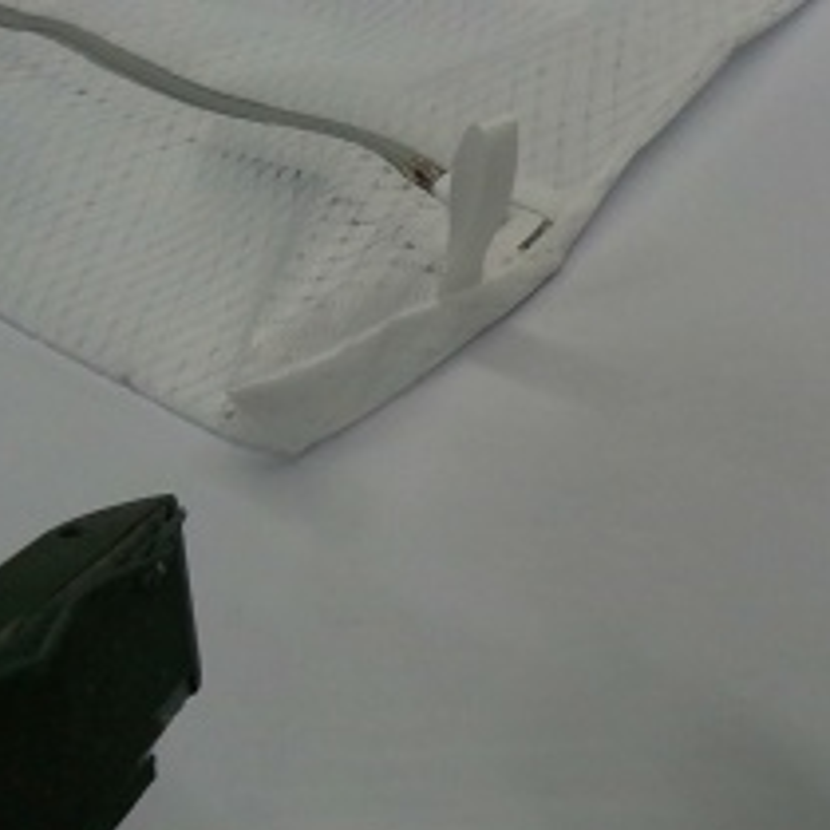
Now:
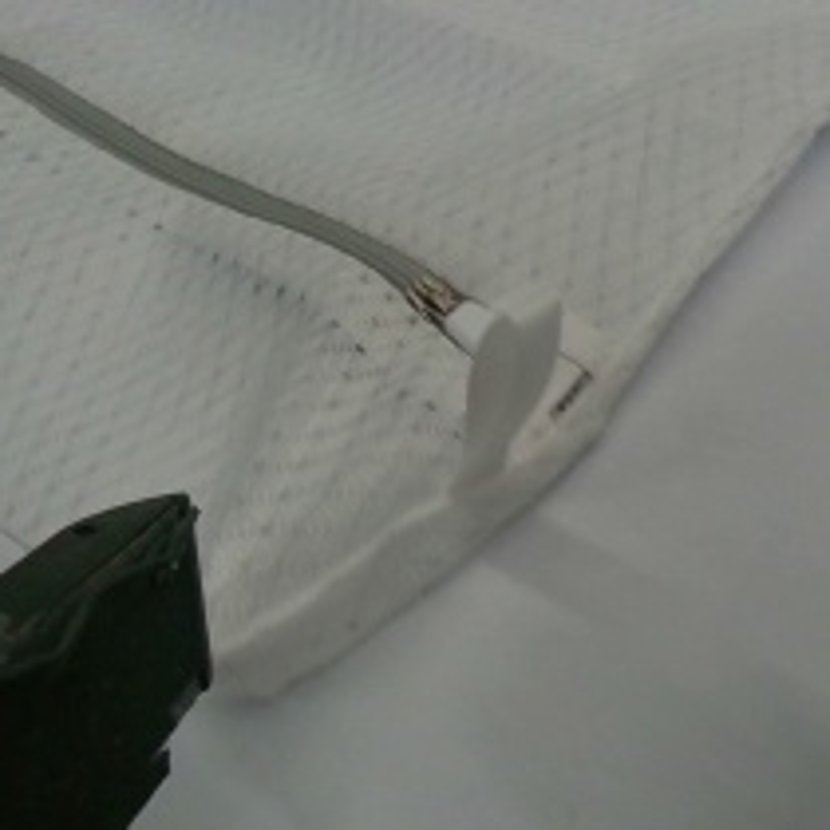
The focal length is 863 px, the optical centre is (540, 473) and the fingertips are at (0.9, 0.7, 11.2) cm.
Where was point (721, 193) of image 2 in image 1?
[657, 89]
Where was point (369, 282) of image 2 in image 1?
[369, 159]
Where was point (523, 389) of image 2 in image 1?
[490, 199]
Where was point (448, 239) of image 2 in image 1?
[433, 129]
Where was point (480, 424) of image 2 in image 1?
[459, 238]
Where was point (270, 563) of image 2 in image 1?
[299, 330]
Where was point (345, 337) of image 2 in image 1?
[352, 196]
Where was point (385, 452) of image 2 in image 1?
[386, 267]
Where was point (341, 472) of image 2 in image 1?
[352, 281]
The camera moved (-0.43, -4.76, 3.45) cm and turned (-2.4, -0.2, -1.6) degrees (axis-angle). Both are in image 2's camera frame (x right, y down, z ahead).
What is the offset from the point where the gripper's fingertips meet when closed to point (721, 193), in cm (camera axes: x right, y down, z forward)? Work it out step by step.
In image 1: (657, 89)
Lens distortion: small
Without the rotation = (657, 89) rotated by (2.4, 0.2, 1.6) degrees = (674, 48)
Shift in y = 48 − 193 = -145 px
Pixels from centre = 48 − 473 = -425 px
Depth = (focal length × move down − pixels from centre × move ahead) ÷ shift = (863 × (-4.76) − (-425) × 3.45) ÷ (-145) = (-4107.88 − (-1466.25)) ÷ (-145) = -2641.63 ÷ (-145) = 18.2 cm
Right of the camera = (x − centre x) × depth ÷ focal length = (721 − 540) × 18.2 ÷ 863 = 3.8 cm
Down from the camera = (y − centre y) × depth ÷ focal length = (193 − 473) × 18.2 ÷ 863 = -5.9 cm
Offset = (right, down, depth) − fingertips = (3.8, -5.9, 18.2) − (0.9, 0.7, 11.2) = (2.9, -6.6, 7.0) cm
Would the fingertips close on that exact spot? no
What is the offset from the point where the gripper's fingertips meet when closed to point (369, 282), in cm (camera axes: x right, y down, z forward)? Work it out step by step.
In image 1: (369, 159)
Lens distortion: small
Without the rotation = (369, 159) rotated by (2.4, 0.2, 1.6) degrees = (379, 113)
Shift in y = 113 − 282 = -169 px
Pixels from centre = 113 − 473 = -360 px
Depth = (focal length × move down − pixels from centre × move ahead) ÷ shift = (863 × (-4.76) − (-360) × 3.45) ÷ (-169) = (-4107.88 − (-1242)) ÷ (-169) = -2865.88 ÷ (-169) = 17.0 cm
Right of the camera = (x − centre x) × depth ÷ focal length = (369 − 540) × 17.0 ÷ 863 = -3.4 cm
Down from the camera = (y − centre y) × depth ÷ focal length = (282 − 473) × 17.0 ÷ 863 = -3.8 cm
Offset = (right, down, depth) − fingertips = (-3.4, -3.8, 17.0) − (0.9, 0.7, 11.2) = (-4.3, -4.5, 5.8) cm
Would the fingertips close on that exact spot? no
